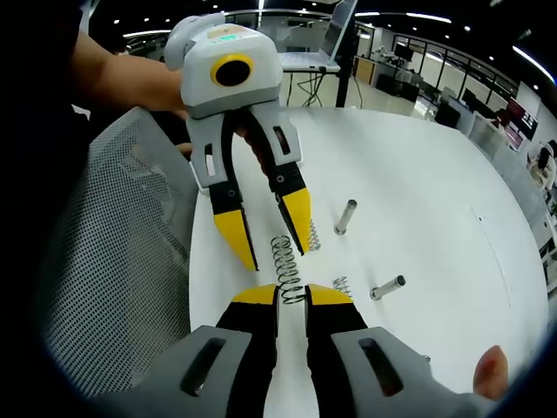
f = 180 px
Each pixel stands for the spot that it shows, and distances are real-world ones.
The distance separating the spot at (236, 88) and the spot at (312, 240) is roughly 187 mm.
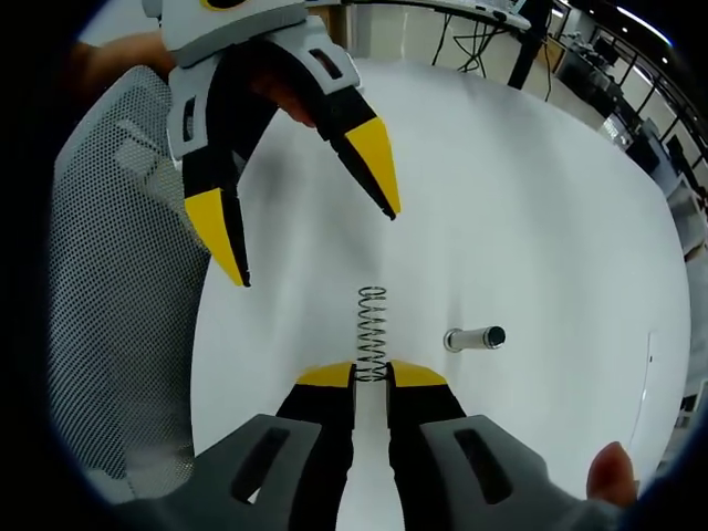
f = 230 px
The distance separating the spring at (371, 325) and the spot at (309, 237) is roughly 81 mm.
